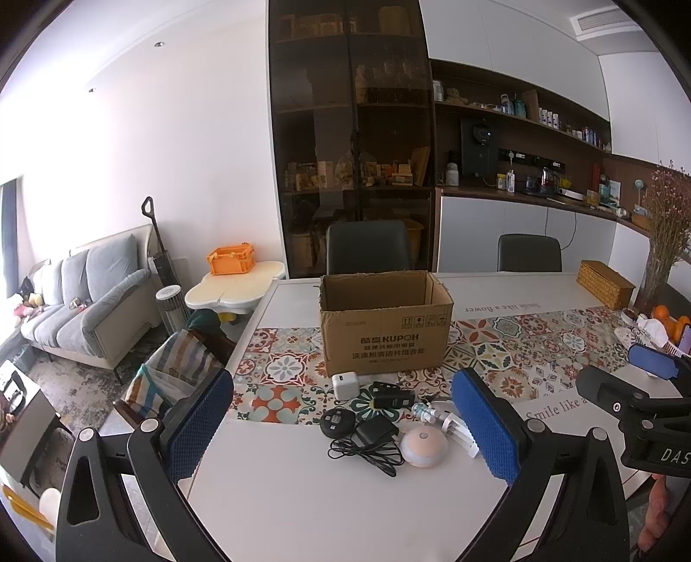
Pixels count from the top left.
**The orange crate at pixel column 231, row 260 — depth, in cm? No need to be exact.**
163cm, roughly.

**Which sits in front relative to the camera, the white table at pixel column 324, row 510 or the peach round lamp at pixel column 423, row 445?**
Should be the white table.

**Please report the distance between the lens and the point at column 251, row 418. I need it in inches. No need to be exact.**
I'd estimate 16in.

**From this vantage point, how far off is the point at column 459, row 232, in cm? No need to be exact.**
The depth is 128cm.

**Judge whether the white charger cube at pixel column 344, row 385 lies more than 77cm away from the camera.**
no

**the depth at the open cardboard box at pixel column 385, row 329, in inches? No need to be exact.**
I'd say 18in.

